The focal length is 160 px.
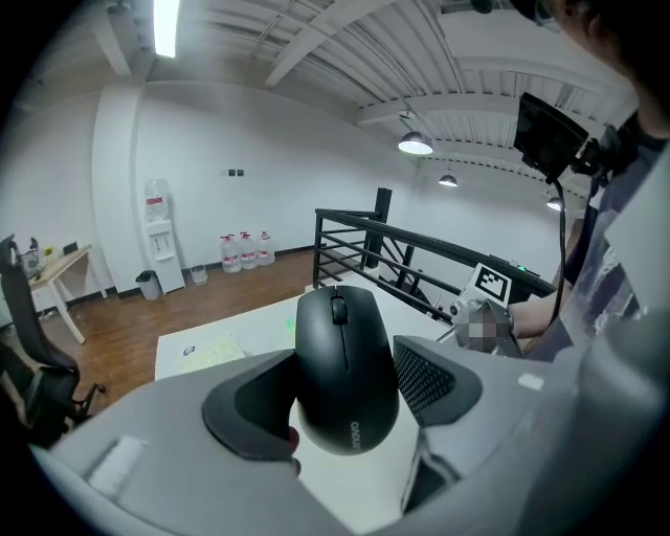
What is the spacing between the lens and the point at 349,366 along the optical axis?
0.09 m

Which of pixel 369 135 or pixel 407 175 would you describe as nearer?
pixel 369 135

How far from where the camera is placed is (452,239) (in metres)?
4.21

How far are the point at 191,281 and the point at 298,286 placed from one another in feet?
4.89

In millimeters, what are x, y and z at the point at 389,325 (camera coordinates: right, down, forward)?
(168, 197, 487)

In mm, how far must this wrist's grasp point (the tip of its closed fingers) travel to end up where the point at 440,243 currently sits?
841

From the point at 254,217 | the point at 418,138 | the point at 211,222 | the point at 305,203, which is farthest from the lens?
the point at 305,203

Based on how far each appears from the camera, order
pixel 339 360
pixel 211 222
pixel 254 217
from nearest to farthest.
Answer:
pixel 339 360 → pixel 211 222 → pixel 254 217

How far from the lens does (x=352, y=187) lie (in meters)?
3.19

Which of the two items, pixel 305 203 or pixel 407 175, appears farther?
pixel 407 175

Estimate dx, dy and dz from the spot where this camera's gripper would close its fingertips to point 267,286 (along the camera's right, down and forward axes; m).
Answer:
(-0.914, 0.218, 1.794)

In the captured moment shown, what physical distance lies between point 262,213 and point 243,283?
43.62 inches

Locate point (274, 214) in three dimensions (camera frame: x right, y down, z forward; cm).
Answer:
(-102.6, -82.1, 237.5)

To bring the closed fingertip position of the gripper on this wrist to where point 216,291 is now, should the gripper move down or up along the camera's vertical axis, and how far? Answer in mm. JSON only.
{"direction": "down", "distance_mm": 267}

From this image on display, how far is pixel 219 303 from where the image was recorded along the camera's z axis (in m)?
1.48

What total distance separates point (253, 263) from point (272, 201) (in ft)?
3.30

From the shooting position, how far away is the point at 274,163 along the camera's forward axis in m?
2.07

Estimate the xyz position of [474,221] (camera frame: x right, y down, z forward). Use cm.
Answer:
(388.8, -125.0, 362.0)

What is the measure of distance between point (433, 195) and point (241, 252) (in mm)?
5523

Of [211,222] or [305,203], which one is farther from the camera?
[305,203]

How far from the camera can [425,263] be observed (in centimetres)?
429.9

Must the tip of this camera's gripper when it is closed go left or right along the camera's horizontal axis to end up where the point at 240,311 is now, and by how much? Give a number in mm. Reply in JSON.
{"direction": "left", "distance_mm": 1027}

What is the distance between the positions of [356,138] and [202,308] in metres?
3.87

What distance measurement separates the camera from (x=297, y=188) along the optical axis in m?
2.47

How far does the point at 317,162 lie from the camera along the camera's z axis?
2501mm

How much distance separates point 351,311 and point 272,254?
251.4 centimetres

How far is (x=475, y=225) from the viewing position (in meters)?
3.61
